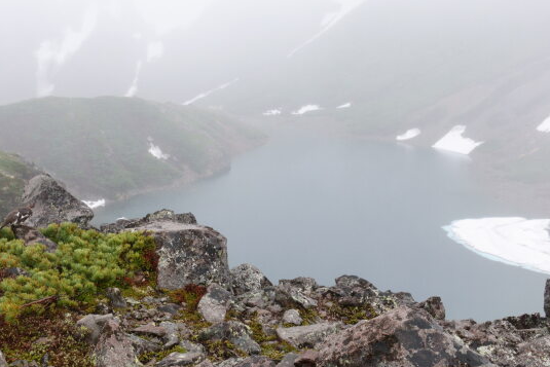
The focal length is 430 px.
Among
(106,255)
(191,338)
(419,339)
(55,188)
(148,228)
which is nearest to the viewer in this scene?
(419,339)

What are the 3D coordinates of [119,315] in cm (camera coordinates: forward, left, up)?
(989, 366, -310)

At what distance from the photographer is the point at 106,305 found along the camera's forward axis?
10.1 meters

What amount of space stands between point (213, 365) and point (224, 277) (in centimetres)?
613

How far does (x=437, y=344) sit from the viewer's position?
7176mm

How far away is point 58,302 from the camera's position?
956cm

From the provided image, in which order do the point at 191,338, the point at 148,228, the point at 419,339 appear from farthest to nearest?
the point at 148,228 > the point at 191,338 > the point at 419,339

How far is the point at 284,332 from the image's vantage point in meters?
10.1

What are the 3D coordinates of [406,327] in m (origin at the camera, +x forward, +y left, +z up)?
(7.44, -2.28, -2.50)

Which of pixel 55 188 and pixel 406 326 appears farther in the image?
pixel 55 188

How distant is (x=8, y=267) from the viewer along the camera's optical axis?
34.7 feet

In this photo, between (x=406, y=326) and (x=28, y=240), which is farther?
(x=28, y=240)

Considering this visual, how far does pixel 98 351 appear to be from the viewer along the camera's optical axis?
7849 mm

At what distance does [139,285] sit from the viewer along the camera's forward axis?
11979 millimetres

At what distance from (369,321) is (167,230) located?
26.4 feet

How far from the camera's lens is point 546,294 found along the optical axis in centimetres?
1418

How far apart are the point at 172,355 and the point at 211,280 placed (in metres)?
5.09

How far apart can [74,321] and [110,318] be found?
81 centimetres

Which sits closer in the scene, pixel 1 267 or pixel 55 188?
pixel 1 267

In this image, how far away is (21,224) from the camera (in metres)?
13.3

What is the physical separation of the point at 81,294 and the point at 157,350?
2994 mm

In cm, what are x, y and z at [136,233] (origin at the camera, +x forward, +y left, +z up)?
(1329, 439, -160)

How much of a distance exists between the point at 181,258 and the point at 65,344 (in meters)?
5.07
